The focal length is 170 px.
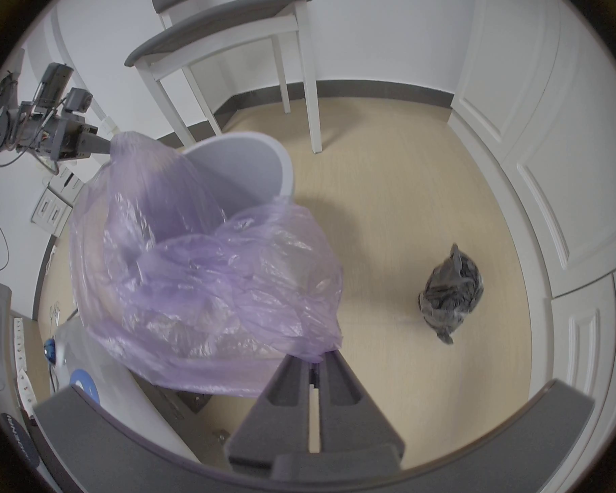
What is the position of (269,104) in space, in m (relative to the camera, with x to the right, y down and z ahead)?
(-0.208, -0.752, 0.763)

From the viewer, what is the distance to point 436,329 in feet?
0.70

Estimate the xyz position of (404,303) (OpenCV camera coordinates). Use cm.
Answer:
(18.7, 11.0, 30.4)

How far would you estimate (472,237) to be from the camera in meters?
0.34

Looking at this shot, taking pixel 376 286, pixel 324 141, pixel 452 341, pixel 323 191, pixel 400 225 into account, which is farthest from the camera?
pixel 324 141

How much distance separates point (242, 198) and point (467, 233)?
519 millimetres

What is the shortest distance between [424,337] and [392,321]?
72mm

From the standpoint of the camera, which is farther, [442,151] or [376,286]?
[442,151]

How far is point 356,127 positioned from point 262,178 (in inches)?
21.54

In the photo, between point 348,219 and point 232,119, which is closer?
point 348,219

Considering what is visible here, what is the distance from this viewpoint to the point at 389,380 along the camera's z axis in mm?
248

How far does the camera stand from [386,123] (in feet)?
1.88

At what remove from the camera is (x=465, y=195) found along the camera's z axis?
0.39m

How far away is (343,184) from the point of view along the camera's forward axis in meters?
0.45

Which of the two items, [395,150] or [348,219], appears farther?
[395,150]

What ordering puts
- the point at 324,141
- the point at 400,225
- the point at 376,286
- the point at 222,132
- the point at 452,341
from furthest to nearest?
1. the point at 222,132
2. the point at 324,141
3. the point at 400,225
4. the point at 376,286
5. the point at 452,341

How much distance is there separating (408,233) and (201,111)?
0.89 m

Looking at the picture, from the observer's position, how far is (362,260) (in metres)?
0.35

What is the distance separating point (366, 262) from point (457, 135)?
0.74 m

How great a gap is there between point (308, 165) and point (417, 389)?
607 millimetres

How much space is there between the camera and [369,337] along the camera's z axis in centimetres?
28.8

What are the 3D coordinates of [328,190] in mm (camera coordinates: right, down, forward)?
(54, -147, 446)

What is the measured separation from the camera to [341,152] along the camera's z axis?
510 mm
